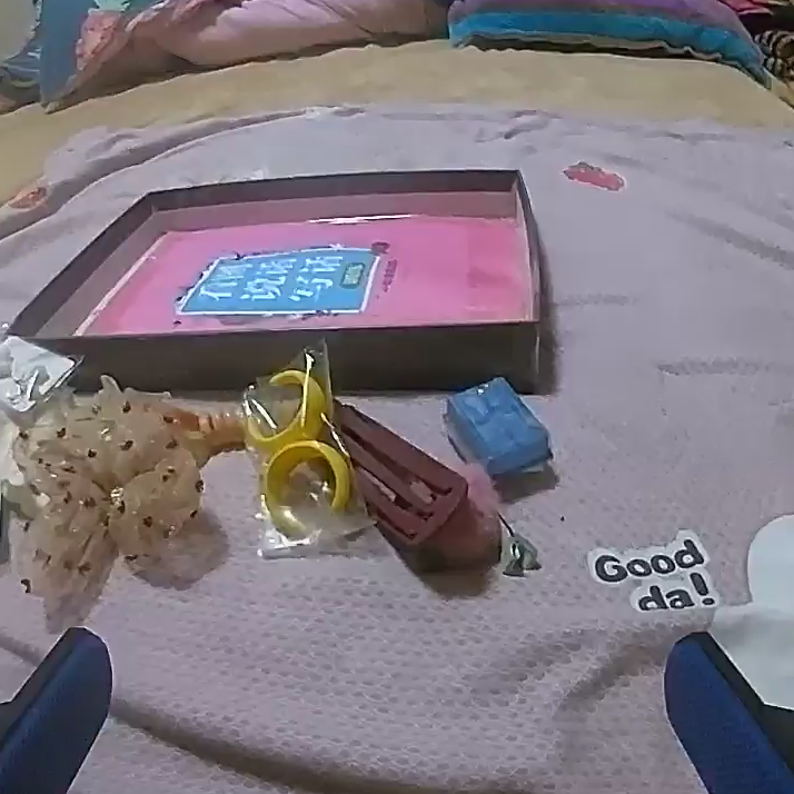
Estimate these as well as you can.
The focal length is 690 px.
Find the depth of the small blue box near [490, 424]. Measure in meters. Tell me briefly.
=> 0.285 m from the camera.
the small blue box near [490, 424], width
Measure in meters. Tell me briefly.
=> Somewhere near 0.037 m.
